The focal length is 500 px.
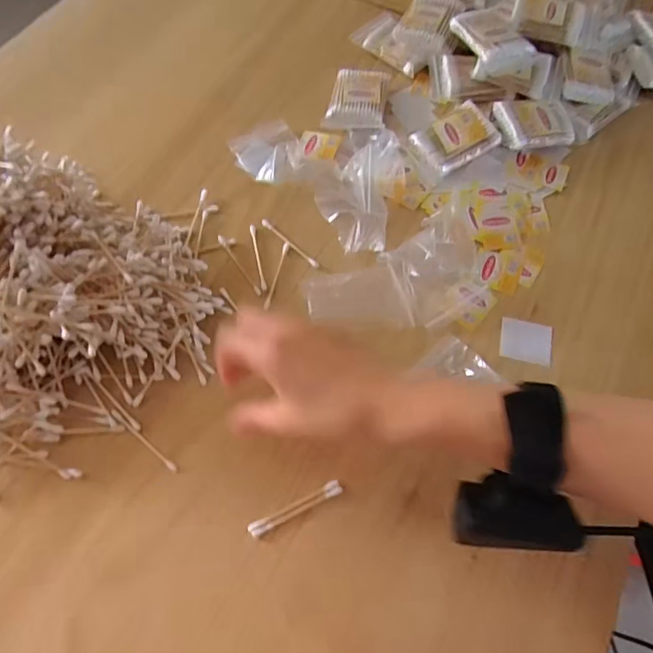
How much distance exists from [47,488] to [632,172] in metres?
0.60

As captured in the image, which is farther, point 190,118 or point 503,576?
point 190,118

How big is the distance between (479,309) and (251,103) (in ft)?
1.09

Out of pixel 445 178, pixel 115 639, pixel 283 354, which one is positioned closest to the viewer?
pixel 283 354

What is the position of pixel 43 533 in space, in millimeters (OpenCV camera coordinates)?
(-201, 147, 358)

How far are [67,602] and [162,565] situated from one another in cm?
6.3

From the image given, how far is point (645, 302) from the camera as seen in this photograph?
439 mm

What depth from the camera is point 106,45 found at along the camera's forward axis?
0.51m

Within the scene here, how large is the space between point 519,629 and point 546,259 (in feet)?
0.99

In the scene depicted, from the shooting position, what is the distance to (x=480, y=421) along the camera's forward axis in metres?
0.27

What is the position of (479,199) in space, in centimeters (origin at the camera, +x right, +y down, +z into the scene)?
(14.7, -12.2, 48.5)

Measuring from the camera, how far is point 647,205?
488mm

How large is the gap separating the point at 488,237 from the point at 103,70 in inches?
16.44

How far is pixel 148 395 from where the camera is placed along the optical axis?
401 millimetres

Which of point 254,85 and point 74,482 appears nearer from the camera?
point 74,482

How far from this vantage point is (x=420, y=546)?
36.6 centimetres

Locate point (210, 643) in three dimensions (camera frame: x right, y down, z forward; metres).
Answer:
(-0.077, 0.212, 0.337)

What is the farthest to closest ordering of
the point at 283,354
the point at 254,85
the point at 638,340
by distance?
1. the point at 254,85
2. the point at 638,340
3. the point at 283,354

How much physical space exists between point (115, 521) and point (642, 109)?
2.066 ft

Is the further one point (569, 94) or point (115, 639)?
point (569, 94)

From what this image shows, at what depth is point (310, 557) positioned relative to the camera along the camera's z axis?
0.36 m

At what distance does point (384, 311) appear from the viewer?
1.429 feet

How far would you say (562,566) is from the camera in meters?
0.35
